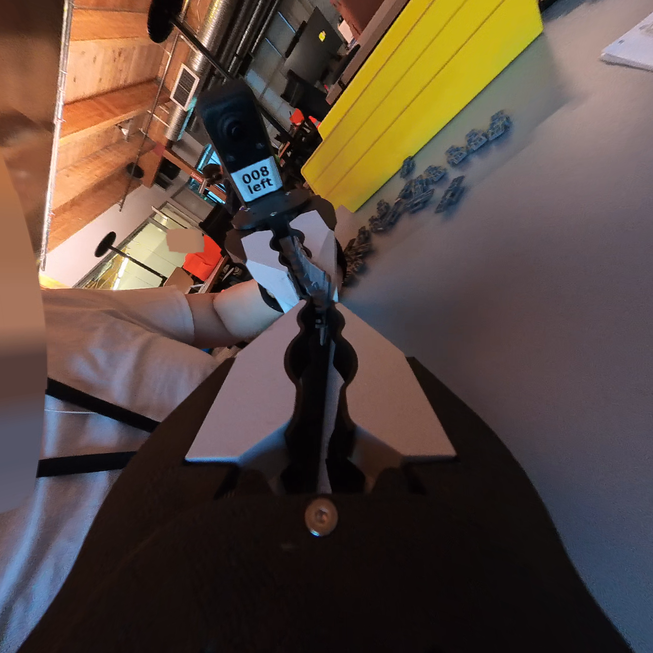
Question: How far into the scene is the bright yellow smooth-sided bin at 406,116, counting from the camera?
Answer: 32.9 cm.

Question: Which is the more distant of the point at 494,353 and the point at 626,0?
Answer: The point at 626,0.

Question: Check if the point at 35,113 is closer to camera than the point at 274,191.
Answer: No.

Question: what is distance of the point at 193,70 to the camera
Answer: 486.3 cm.

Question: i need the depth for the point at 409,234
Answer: 27.5 cm.

